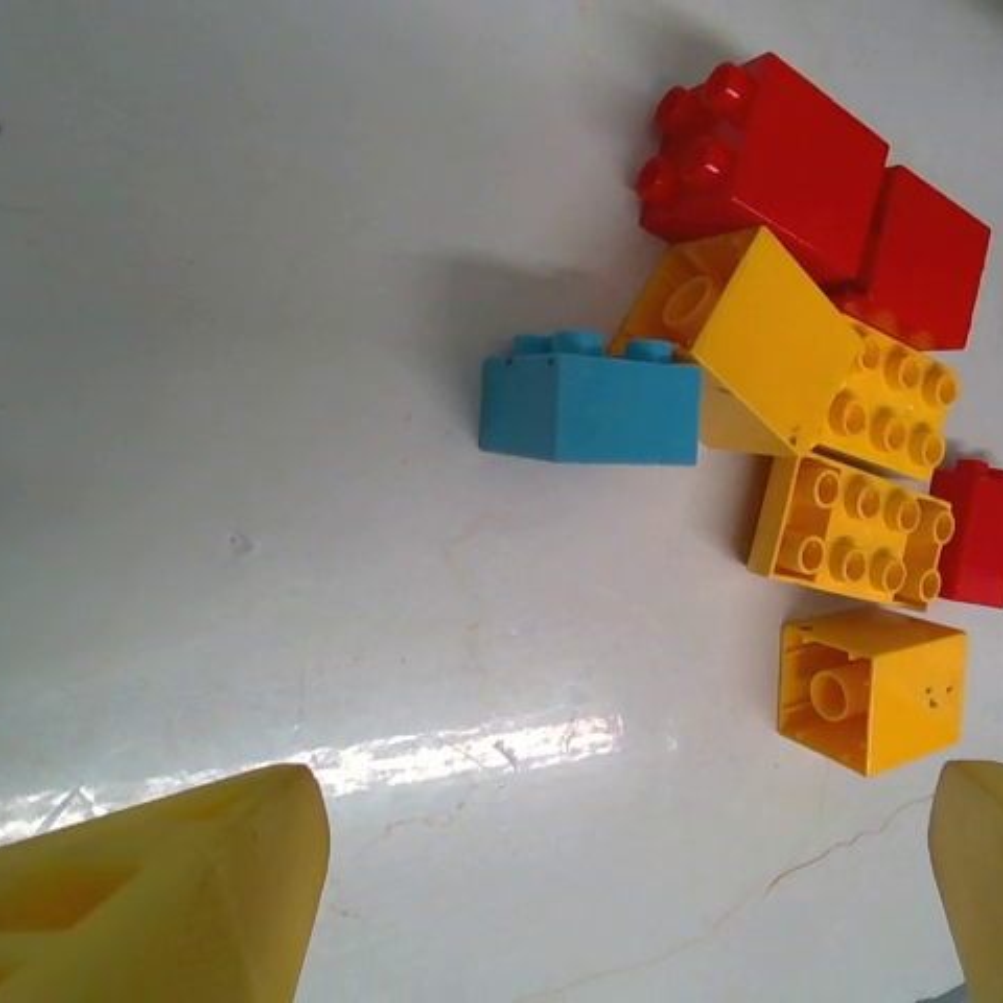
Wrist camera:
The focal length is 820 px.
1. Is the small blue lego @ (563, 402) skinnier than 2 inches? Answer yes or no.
Yes.
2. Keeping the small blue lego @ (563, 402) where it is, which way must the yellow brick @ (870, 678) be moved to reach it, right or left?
left
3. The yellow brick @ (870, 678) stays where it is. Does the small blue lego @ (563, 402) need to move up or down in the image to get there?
down
